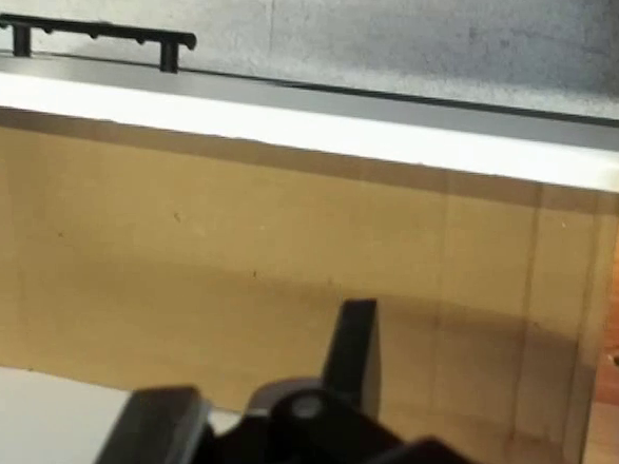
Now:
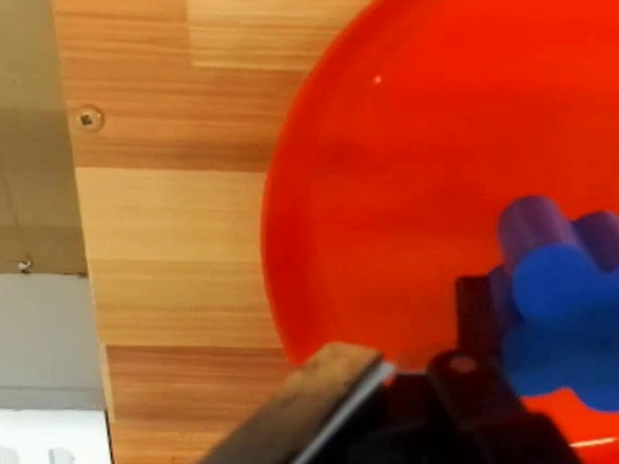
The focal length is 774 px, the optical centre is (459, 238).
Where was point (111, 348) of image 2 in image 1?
out of view
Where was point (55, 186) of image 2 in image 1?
[480, 376]
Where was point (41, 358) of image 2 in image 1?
out of view
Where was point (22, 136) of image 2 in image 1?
[464, 327]
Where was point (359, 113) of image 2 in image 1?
out of view
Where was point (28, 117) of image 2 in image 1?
[474, 312]
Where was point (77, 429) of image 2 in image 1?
out of view
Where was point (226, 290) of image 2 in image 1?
out of view
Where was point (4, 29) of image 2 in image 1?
[477, 234]
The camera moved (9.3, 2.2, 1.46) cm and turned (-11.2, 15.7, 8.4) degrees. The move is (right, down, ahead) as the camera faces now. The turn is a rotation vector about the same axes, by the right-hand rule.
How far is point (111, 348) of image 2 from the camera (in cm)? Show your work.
Match in image 1: out of view, so can't triangulate
Depth by eye ≈ 25.7 cm
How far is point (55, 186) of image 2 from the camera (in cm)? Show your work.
Match in image 1: (480, 376)
Lens distortion: small
Corrected for the turn = (480, 376) rotated by (11.2, -15.7, -8.4) degrees = (275, 236)
Shift in x = 275 - 55 = 220 px
Pixels from centre = 275 - 459 = -184 px
Depth = (focal length · move right - pixels from centre · move ahead) / shift = (774 · 9.3 - (-184) · 1.46) / 220 = (7198.2 - (-268.64)) / 220 = 7466.84 / 220 = 33.9 cm
